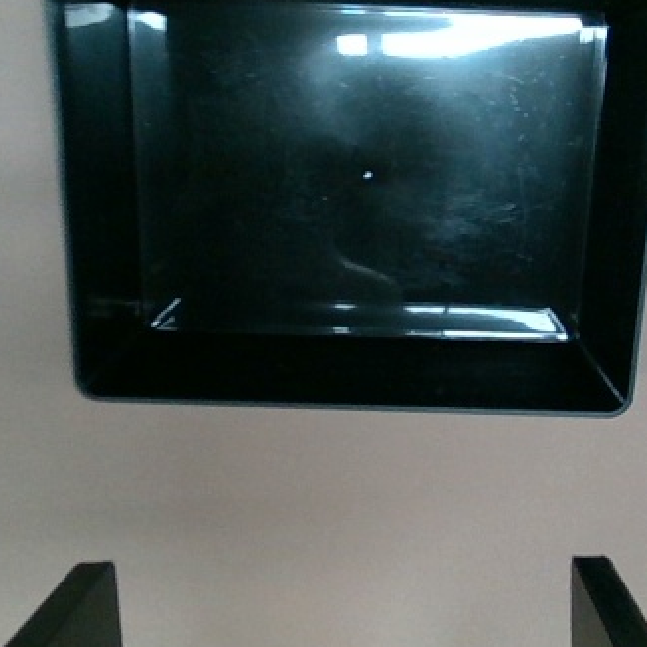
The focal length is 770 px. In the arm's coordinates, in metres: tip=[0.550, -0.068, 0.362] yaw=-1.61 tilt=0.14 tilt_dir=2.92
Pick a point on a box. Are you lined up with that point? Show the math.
Box: at (352, 380)
Where the gripper would land: (388, 239)
Offset right in the picture ≈ -0.021 m
Offset up in the picture ≈ -0.075 m
Picture right, in the arm's axes = (cos(yaw), sin(yaw)) = (cos(-1.61), sin(-1.61)) = (-0.039, -0.999)
Picture up, in the arm's axes = (-sin(yaw), cos(yaw)) = (0.999, -0.039)
Move = offset right × picture right + offset up × picture up = -0.021 × (-0.039, -0.999) + (-0.075) × (0.999, -0.039) = (-0.074, 0.024) m
Target = tip + move = (0.550, -0.068) + (-0.074, 0.024) = (0.476, -0.044) m
Distance to move = √((-0.074)² + 0.024²) = 0.078 m
Lined up (within 0.02 m)? 0.078 ≥ 0.02, so no
